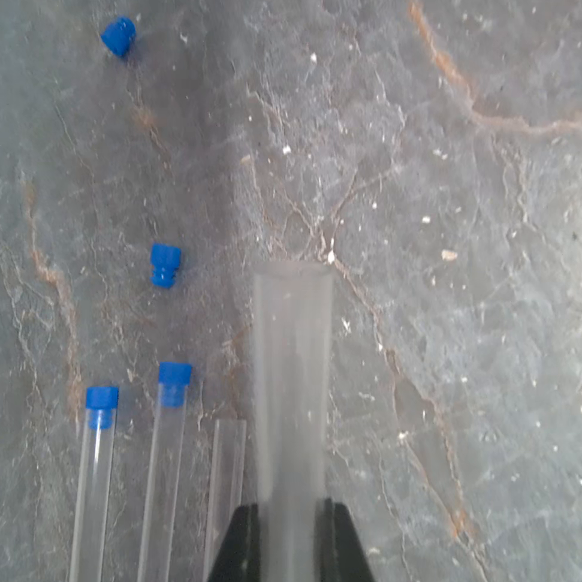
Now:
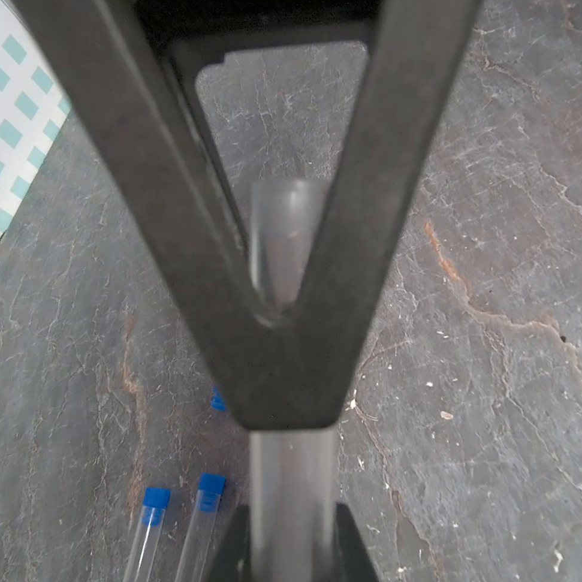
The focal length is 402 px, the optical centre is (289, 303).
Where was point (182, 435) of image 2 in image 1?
[122, 322]
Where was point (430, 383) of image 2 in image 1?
[427, 218]
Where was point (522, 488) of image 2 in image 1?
[544, 327]
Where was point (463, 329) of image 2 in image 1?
[466, 144]
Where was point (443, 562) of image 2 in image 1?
[452, 421]
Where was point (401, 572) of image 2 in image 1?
[403, 437]
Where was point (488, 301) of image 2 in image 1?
[498, 102]
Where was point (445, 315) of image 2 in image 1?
[442, 128]
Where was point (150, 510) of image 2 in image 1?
[96, 413]
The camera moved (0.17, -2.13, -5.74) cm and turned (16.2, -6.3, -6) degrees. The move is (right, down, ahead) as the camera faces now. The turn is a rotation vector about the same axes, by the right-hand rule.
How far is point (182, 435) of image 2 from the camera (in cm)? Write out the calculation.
In image 1: (122, 322)
Lens distortion: small, but non-square pixels can throw off triangulation
Estimated depth ~ 28.7 cm
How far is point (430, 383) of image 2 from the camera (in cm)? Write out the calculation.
In image 1: (427, 218)
Lens distortion: small
Corrected for the turn = (427, 218) rotated by (-16.2, 6.3, 6) degrees = (479, 349)
Disparity in x = 479 - 430 = 49 px
Pixels from centre = 479 - 289 = 190 px
Depth = (focal length * move right - pixels from centre * move ahead) / disparity = (402 * 0.17 - 190 * (-5.74)) / 49 = (68.34 - (-1090.6)) / 49 = 1158.94 / 49 = 23.7 cm
